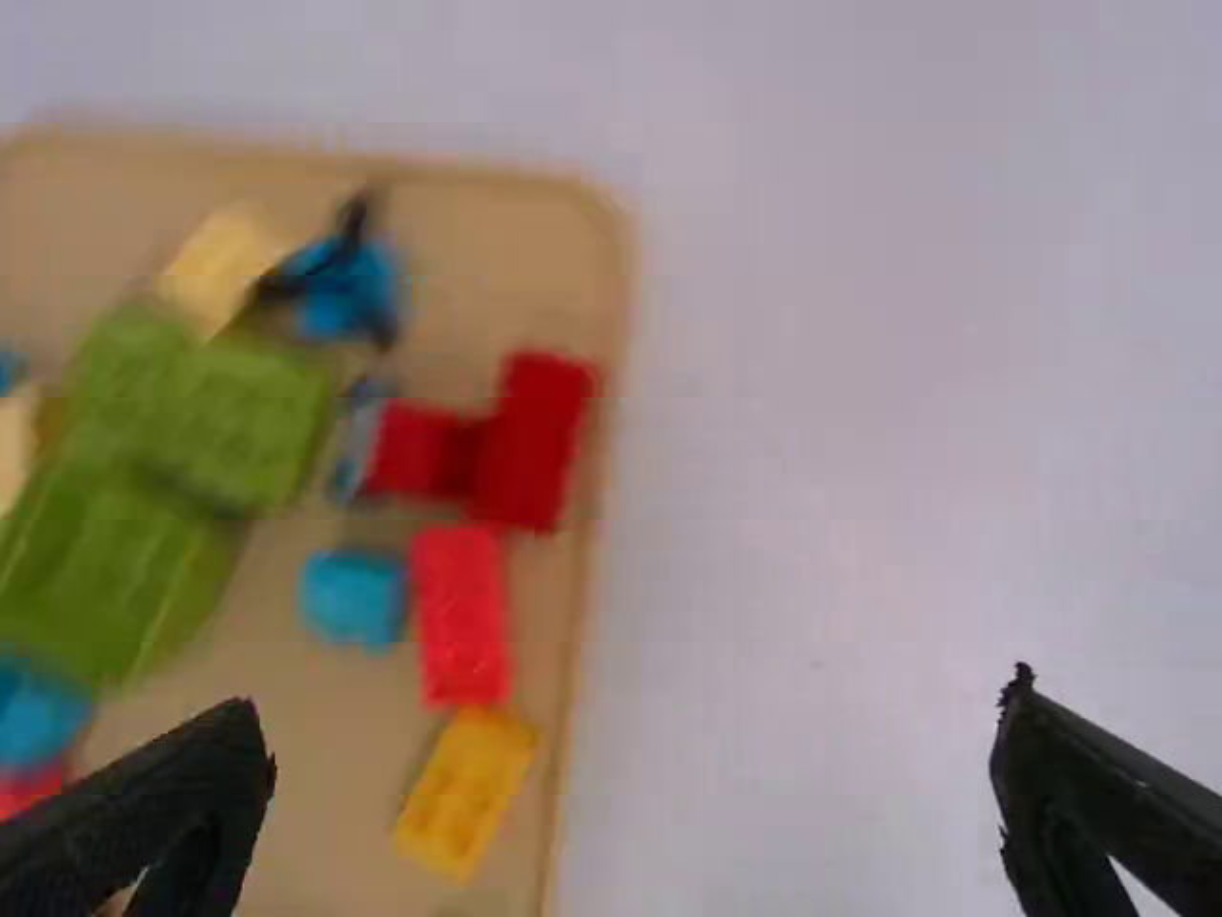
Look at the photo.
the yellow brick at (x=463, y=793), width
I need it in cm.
3
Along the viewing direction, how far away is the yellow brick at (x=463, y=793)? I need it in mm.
262
